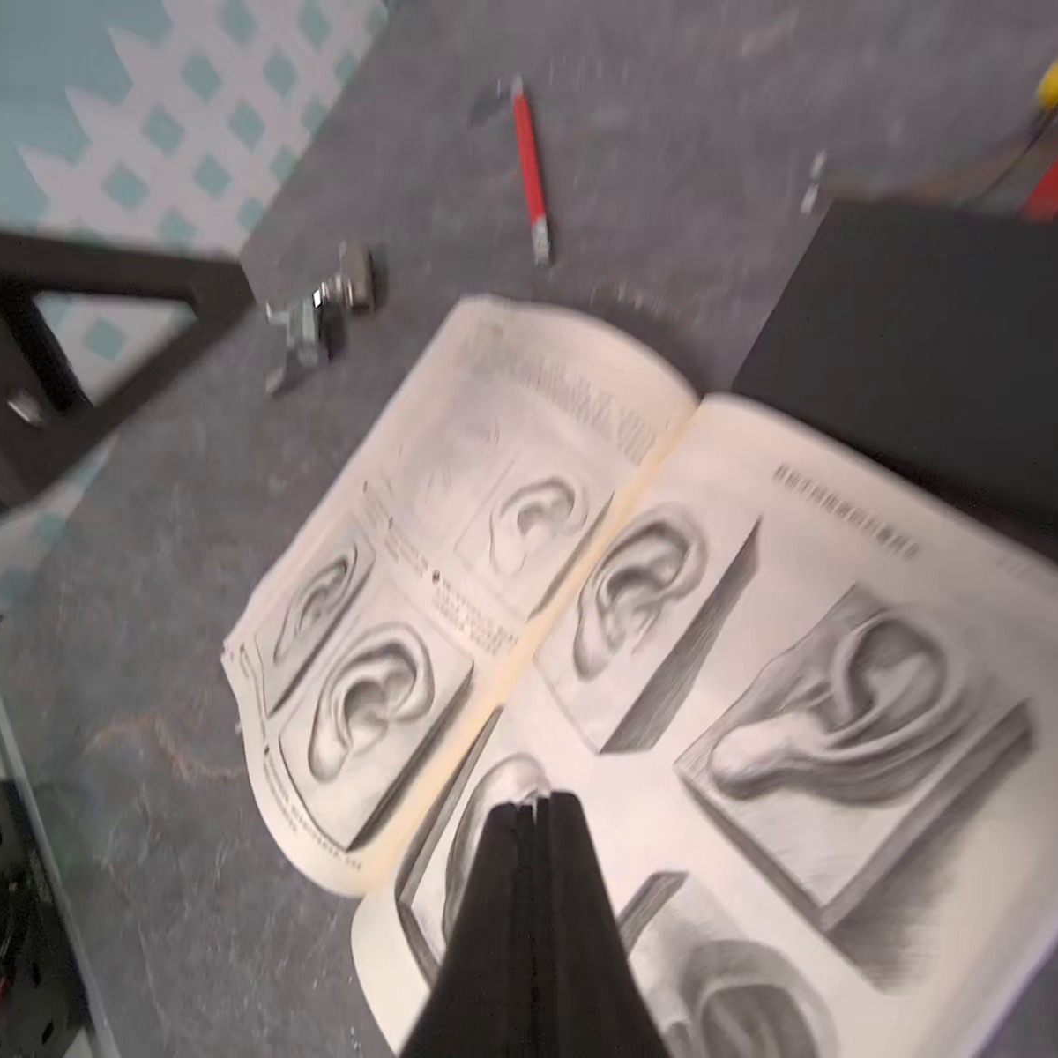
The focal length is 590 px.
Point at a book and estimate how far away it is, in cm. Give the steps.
Location: (600, 589)
Endpoints: (282, 557), (1027, 977)
Size in pixels = sqrt((1027 - 282)^2 + (977 - 557)^2) = 855 px
Real size ≈ 37.8 cm
Depth = focal length * real size / size in pixels = 590 * 37.8 / 855 = 26.1 cm
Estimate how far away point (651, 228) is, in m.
0.34
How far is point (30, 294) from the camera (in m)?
0.17
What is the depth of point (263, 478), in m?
0.43
